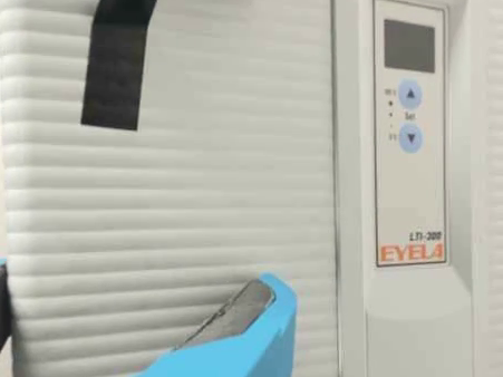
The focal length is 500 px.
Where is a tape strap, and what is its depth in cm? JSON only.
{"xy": [122, 19], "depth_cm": 14.5}
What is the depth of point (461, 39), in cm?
19.2
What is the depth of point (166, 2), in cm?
15.0
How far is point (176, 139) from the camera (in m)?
0.15
